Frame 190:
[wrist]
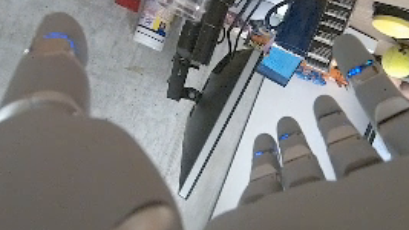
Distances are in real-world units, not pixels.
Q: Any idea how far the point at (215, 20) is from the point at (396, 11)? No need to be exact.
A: approximately 1 foot
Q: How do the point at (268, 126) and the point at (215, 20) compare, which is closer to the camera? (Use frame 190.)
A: the point at (215, 20)
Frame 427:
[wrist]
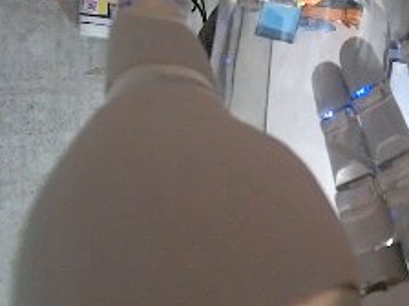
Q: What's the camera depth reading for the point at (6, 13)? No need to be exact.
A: approximately 4 feet
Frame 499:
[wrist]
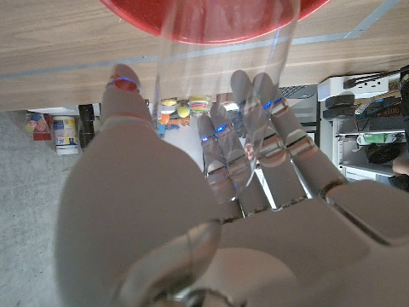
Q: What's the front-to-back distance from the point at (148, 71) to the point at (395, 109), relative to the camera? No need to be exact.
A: approximately 4 feet
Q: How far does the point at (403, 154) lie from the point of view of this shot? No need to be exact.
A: approximately 5 feet
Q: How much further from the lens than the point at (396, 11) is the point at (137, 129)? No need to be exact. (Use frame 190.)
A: approximately 3 feet
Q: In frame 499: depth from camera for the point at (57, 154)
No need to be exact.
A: approximately 4 feet
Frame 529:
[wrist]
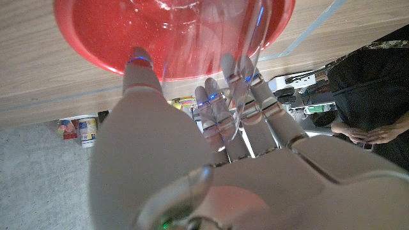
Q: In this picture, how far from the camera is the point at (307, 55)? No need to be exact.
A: approximately 1 foot
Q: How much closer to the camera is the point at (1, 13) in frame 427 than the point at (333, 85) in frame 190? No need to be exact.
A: 3 feet
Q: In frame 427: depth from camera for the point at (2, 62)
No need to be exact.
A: approximately 4 feet
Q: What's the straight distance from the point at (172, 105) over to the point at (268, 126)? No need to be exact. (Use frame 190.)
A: approximately 3 feet
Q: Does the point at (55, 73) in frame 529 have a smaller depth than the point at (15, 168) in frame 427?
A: yes
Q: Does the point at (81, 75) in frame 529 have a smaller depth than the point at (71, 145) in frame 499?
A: yes
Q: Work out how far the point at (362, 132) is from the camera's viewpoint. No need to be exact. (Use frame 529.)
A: approximately 3 feet
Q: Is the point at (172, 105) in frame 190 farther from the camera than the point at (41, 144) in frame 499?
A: yes
